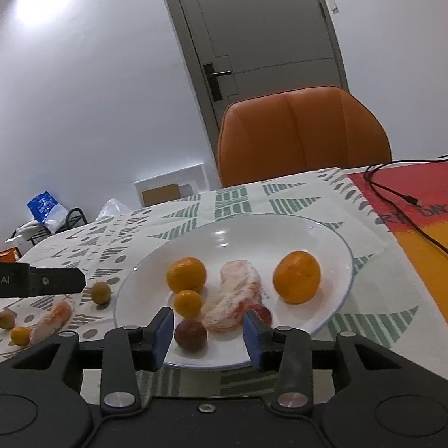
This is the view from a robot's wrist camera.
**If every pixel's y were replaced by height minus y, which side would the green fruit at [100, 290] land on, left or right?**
left

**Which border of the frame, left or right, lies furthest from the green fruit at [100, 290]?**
right

